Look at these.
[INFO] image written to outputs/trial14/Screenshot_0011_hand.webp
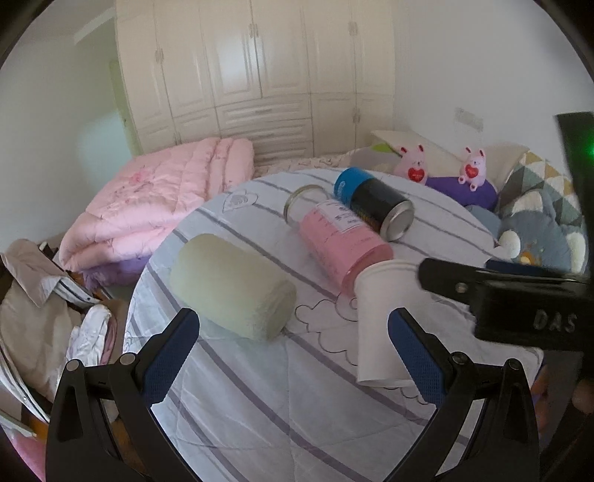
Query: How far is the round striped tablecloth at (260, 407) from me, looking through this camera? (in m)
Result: 0.154 metres.
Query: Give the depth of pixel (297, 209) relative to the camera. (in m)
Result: 0.271 metres.
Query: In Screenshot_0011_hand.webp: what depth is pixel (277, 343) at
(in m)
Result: 0.202 metres.
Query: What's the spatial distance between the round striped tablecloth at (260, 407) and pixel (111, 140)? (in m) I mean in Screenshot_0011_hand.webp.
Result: 3.460 metres.
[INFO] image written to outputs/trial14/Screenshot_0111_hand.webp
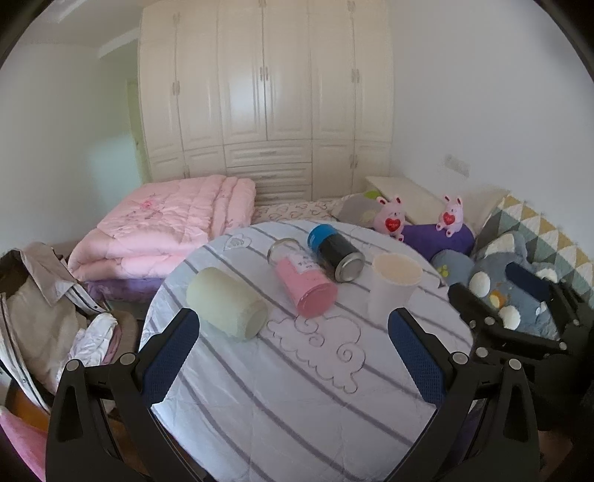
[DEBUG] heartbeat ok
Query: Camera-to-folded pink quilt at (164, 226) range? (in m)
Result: 0.955 metres.
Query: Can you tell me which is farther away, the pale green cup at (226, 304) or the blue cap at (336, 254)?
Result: The blue cap.
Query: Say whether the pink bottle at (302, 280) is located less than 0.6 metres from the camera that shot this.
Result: Yes.
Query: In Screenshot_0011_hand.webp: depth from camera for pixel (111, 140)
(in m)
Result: 2.118 metres.
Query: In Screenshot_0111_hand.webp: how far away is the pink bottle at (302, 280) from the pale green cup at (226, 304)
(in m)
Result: 0.113 metres.
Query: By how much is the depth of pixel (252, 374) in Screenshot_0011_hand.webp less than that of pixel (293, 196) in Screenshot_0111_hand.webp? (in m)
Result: 2.042 metres.
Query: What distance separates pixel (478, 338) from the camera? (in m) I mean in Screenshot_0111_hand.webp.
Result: 0.098 metres.
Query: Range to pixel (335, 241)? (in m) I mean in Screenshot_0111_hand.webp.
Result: 0.412 metres.
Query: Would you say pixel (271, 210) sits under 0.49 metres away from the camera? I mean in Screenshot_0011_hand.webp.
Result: Yes.
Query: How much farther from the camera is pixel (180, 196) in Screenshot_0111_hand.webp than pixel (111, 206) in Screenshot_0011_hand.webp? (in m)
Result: 0.466 metres.
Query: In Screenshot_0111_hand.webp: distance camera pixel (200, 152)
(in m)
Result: 1.897 metres.
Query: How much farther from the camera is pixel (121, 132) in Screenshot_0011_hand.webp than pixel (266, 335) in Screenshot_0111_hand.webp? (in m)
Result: 1.992 metres.
